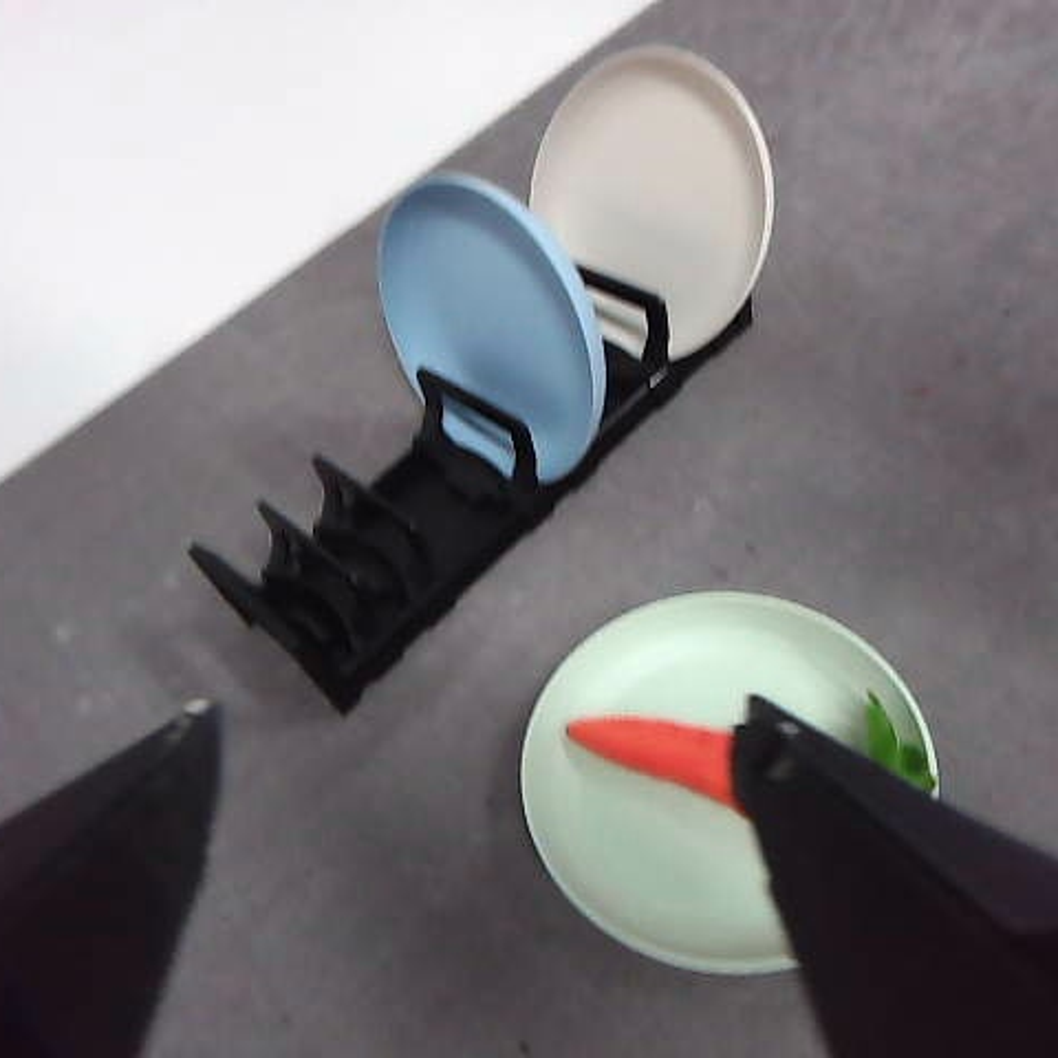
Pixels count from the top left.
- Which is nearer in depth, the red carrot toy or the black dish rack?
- the red carrot toy
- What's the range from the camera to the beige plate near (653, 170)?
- approximately 0.686 metres
